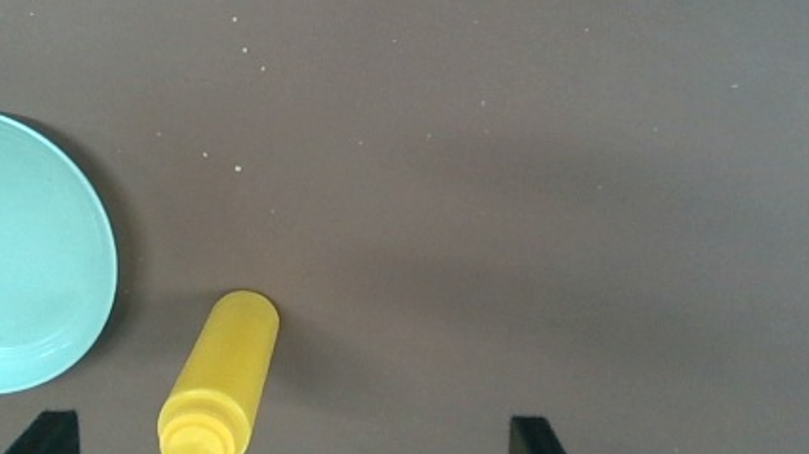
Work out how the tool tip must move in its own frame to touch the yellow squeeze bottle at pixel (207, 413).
0.056 metres left, 0.082 metres down, 0.184 metres forward.
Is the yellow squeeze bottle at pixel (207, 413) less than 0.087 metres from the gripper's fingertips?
Nope.
